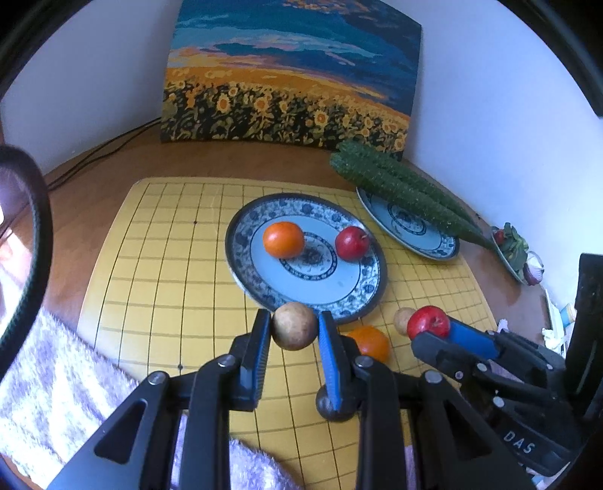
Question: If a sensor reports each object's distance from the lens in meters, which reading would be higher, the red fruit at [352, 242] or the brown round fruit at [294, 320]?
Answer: the red fruit

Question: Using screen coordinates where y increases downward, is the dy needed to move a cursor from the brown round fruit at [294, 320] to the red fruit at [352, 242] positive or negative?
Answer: negative

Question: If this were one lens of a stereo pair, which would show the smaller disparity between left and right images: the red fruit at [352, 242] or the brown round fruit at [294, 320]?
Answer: the red fruit

